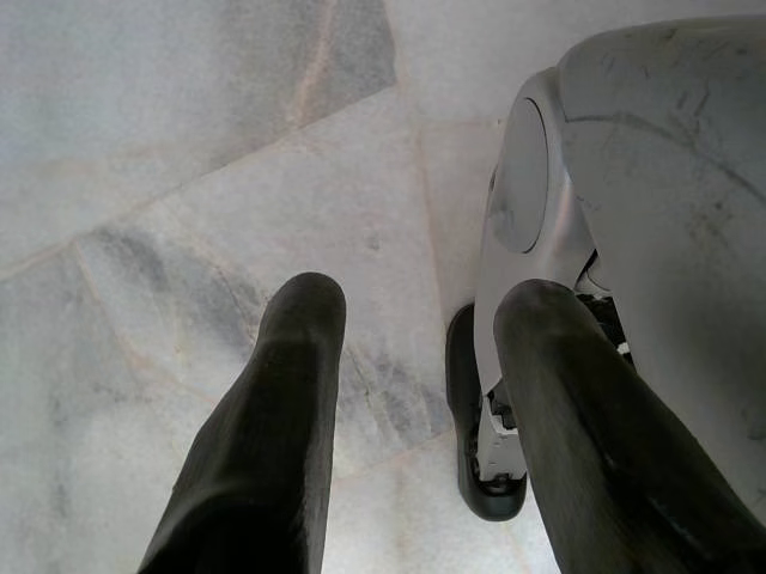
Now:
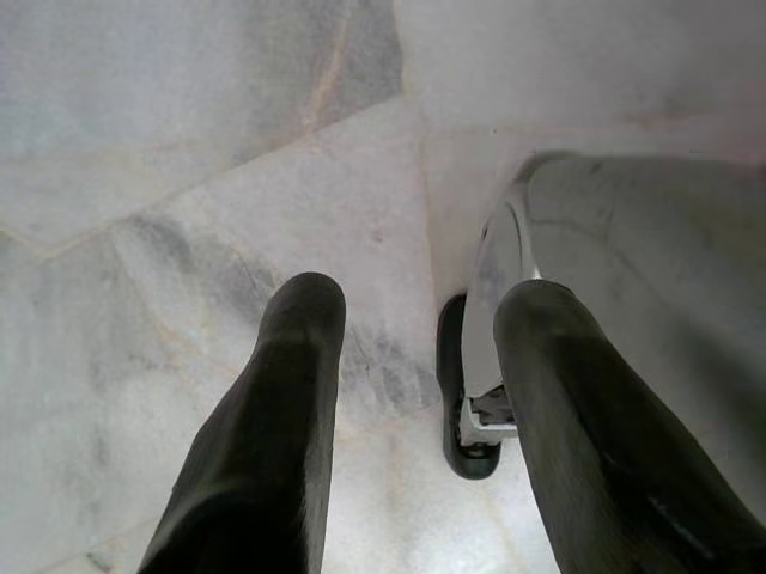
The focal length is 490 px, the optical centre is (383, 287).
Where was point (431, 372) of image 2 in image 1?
[441, 395]
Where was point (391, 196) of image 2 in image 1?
[388, 197]
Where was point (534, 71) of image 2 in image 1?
[539, 55]
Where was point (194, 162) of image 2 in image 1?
[167, 167]
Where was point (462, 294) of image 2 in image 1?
[471, 303]
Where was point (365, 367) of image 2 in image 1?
[364, 393]
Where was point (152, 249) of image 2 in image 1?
[121, 265]
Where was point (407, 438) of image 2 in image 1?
[415, 473]
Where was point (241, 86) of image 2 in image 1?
[218, 83]
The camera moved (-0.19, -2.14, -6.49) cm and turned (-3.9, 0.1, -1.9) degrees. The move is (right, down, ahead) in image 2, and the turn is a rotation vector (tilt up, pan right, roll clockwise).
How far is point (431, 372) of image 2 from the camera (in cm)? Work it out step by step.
Same point in image 1: (441, 395)
Lens distortion: small
Corrected for the turn = (441, 395) rotated by (3.9, -0.1, 1.9) degrees = (436, 362)
Disparity in y = 362 - 372 = -10 px
Pixels from centre = 362 - 287 = 75 px
Depth = (focal length * move down - pixels from centre * move ahead) / disparity = (490 * (-2.14) - 75 * (-6.49)) / (-10) = (-1048.6 - (-486.75)) / (-10) = -561.85 / (-10) = 56.2 cm
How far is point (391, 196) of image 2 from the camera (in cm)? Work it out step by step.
Same point in image 1: (388, 197)
Lens distortion: small
Corrected for the turn = (388, 197) rotated by (3.9, -0.1, 1.9) degrees = (391, 162)
Disparity in y = 162 - 196 = -34 px
Pixels from centre = 162 - 287 = -125 px
Depth = (focal length * move down - pixels from centre * move ahead) / disparity = (490 * (-2.14) - (-125) * (-6.49)) / (-34) = (-1048.6 - 811.25) / (-34) = -1859.85 / (-34) = 54.7 cm
